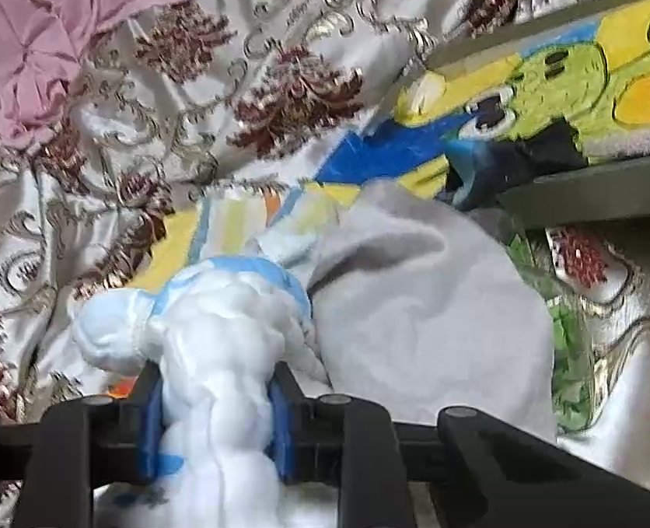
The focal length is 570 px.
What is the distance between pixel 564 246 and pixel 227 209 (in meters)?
0.22

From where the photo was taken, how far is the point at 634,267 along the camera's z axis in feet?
0.91

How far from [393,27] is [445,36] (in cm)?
6.5

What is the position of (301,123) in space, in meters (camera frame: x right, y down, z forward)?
(-0.025, -0.161, 0.652)

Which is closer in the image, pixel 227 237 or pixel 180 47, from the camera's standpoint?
pixel 227 237

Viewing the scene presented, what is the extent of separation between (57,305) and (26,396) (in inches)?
4.67

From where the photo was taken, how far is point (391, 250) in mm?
236

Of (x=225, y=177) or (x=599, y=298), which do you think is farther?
(x=225, y=177)

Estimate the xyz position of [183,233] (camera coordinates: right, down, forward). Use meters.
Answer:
(-0.095, -0.020, 0.383)

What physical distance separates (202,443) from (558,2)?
0.59 metres

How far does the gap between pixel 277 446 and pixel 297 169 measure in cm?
48.2

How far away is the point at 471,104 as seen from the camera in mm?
491

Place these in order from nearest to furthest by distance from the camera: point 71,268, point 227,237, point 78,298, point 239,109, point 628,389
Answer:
point 628,389, point 227,237, point 78,298, point 71,268, point 239,109

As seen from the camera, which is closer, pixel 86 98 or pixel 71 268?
pixel 71 268

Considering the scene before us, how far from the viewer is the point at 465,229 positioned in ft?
0.74

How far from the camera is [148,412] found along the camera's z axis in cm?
10.7

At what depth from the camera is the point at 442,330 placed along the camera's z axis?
20.6cm

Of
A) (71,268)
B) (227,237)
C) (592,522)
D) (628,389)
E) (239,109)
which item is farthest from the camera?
(239,109)

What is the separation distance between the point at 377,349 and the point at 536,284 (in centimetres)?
7.3

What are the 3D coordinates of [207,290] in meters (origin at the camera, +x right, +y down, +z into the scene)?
(-0.030, 0.007, 0.147)

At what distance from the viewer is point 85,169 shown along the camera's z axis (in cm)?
66.0

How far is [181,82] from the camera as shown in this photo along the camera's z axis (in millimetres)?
731

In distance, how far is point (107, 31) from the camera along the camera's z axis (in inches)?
34.15
